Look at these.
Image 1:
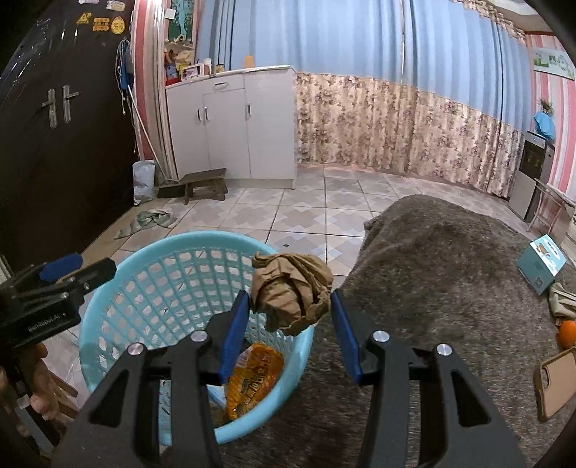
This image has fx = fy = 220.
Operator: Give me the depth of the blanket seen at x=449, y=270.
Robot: 8.4 in
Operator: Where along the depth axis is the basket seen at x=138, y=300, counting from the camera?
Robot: 9.7 in
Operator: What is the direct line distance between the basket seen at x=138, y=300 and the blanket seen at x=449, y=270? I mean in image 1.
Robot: 15.9 in
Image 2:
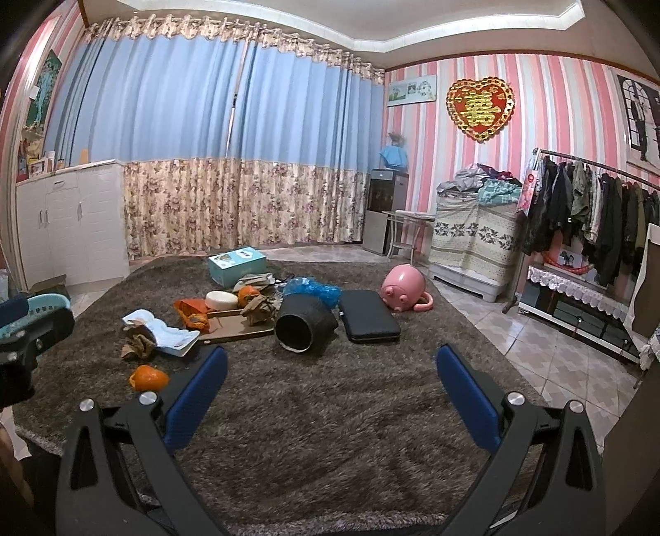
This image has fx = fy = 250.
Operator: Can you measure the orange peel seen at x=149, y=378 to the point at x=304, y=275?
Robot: 16.3 in
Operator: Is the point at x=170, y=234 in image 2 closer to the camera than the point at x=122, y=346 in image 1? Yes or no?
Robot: No
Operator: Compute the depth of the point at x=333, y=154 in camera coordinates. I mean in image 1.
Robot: 81.7 in
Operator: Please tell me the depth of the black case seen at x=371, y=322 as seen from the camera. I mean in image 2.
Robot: 15.4 in
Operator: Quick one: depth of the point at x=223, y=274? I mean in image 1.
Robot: 12.0 in
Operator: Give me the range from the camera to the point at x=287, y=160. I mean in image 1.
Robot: 61.8 in
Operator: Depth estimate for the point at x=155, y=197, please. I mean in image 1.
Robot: 64.4 in
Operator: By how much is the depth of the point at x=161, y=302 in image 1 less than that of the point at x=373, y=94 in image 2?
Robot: 98.8 in
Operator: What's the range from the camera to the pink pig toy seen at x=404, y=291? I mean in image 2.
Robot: 17.6 in
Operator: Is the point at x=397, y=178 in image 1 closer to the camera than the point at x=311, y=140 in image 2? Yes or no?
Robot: Yes
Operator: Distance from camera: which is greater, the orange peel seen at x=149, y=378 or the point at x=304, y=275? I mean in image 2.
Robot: The point at x=304, y=275
